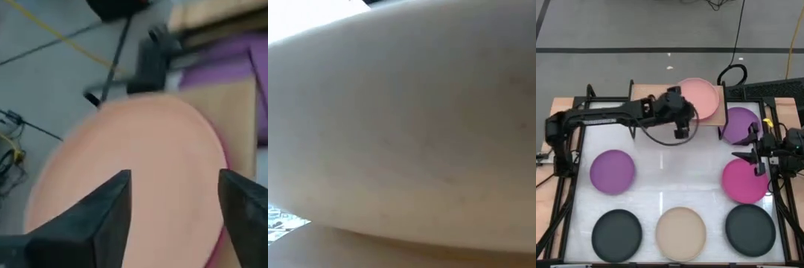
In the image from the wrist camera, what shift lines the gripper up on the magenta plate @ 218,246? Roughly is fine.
right 3 centimeters, down 8 centimeters
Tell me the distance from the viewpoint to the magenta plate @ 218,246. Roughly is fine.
18 centimeters
